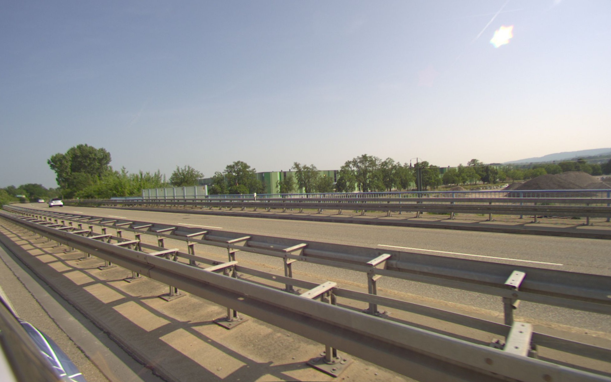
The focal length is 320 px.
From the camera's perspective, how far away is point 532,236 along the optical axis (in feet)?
31.0

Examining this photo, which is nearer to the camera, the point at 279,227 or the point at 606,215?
the point at 606,215

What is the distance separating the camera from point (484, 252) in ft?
24.9

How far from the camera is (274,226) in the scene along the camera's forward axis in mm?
14232

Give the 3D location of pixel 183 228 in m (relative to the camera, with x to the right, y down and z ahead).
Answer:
(-5.54, 1.74, 14.93)

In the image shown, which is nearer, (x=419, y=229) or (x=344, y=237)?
(x=344, y=237)

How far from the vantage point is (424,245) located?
8572 mm

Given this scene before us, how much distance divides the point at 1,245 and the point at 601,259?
15846 mm

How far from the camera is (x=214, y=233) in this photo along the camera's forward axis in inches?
491

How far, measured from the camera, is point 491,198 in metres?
11.4

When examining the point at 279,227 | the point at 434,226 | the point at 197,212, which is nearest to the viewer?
the point at 434,226

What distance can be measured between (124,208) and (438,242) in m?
36.3

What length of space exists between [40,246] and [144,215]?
16.3 m

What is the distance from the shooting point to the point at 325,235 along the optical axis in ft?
36.8

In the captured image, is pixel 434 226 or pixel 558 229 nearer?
pixel 558 229

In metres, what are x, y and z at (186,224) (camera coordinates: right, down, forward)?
(-5.95, 1.76, 16.47)

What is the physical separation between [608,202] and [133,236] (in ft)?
52.2

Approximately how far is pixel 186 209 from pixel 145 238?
15.4 m

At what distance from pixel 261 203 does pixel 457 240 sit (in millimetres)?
12395

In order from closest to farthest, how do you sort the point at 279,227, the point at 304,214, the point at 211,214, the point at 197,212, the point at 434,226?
the point at 434,226 → the point at 279,227 → the point at 304,214 → the point at 211,214 → the point at 197,212

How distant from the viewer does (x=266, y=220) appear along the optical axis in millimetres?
17511

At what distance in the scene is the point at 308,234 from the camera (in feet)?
37.7

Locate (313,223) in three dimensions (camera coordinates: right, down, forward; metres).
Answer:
(0.58, 1.54, 14.85)
